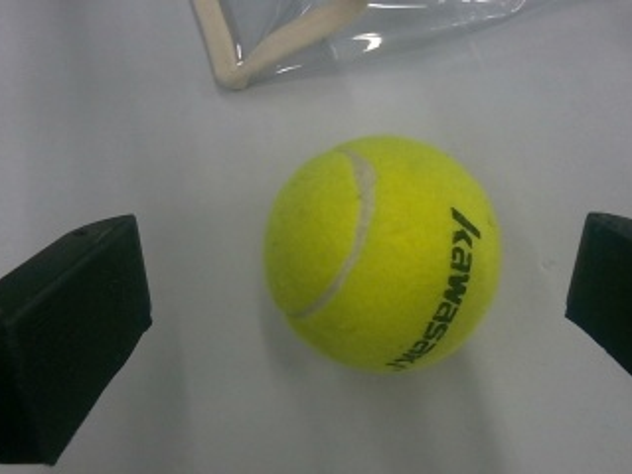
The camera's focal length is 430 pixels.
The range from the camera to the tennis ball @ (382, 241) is 9.5 centimetres.
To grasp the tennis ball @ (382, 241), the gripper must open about 5.9 centimetres.
